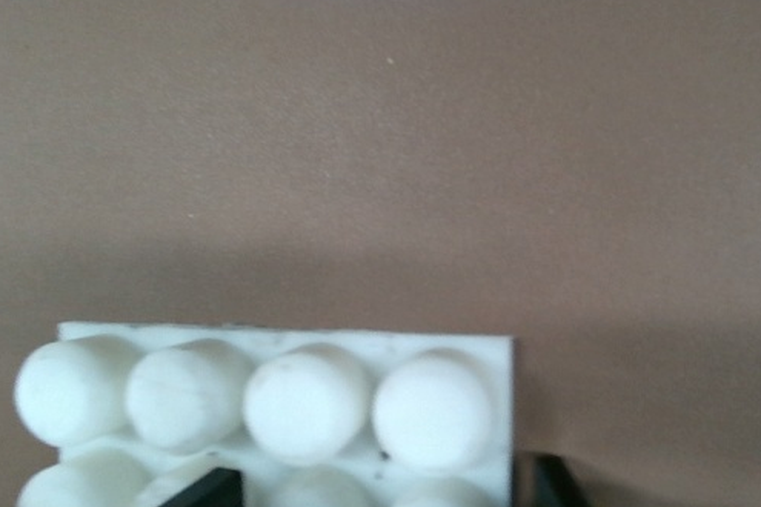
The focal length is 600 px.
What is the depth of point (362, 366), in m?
0.150
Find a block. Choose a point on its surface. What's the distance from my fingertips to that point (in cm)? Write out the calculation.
Where the fingertips would meet: at (392, 472), depth ≈ 16.4 cm
Block: at (368, 441), depth ≈ 15.0 cm
Forward = object depth - fingertip depth = 15.0 - 16.4 = -1.4 cm
Right of the fingertips ≈ -0.5 cm
Down from the fingertips ≈ -1.3 cm
Total distance = √(forward² + right² + down²) = √((-1.4)² + (-0.5)² + (-1.3)²) = 2.0 cm
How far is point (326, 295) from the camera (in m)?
0.158
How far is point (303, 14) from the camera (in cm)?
15.7
